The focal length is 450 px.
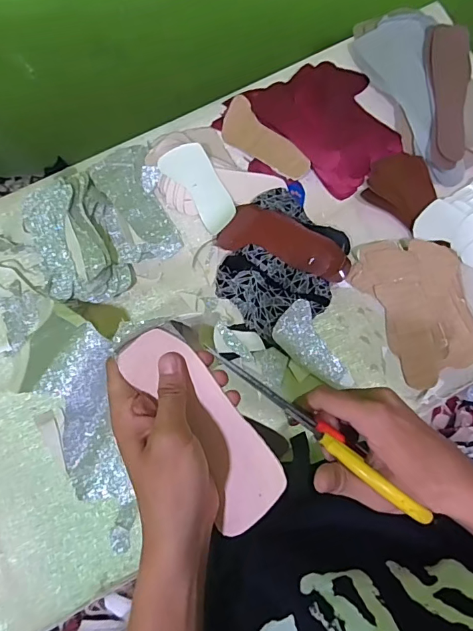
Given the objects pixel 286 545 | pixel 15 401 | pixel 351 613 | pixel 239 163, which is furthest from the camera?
pixel 239 163

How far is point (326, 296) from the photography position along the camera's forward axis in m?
0.681

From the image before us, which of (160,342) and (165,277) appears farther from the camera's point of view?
(165,277)

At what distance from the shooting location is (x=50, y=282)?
693 mm

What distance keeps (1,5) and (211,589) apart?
1.091 m

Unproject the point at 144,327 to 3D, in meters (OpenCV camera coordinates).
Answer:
(-0.061, 0.008, 0.300)

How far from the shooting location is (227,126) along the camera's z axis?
0.739 m

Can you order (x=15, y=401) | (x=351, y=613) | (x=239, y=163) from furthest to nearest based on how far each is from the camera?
(x=239, y=163) → (x=15, y=401) → (x=351, y=613)

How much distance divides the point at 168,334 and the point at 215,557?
0.243m

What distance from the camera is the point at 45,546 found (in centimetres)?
63.5

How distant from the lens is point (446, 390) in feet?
2.176

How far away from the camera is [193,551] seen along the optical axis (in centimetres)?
30.2

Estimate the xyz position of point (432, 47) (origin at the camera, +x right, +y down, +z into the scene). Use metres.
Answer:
(0.318, -0.433, 0.713)

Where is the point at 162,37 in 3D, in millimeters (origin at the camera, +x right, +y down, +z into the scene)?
(-161, -614, 991)

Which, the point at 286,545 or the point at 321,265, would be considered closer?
the point at 286,545

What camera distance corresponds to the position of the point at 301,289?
677 millimetres

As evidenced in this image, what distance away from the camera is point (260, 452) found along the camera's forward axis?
0.321 meters

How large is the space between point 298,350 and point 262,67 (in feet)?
2.416

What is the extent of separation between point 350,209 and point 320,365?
25.8cm

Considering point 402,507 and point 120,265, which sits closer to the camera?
point 402,507

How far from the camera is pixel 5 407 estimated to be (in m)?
0.667

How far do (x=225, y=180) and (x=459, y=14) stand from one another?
2.657 ft

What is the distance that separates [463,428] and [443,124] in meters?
1.026
